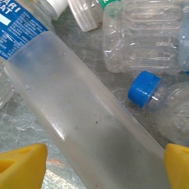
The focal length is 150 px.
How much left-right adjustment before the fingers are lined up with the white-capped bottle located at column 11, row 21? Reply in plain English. Centering the tool tip on the white-capped bottle located at column 11, row 21 calls for a sideways translation of 86mm left.
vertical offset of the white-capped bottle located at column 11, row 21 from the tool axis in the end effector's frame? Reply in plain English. The gripper's vertical error to the white-capped bottle located at column 11, row 21, expressed in its own frame, is 70mm up.
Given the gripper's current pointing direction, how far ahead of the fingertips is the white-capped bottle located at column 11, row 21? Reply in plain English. Along the tool axis, the white-capped bottle located at column 11, row 21 sits beyond the tool tip by 85mm.
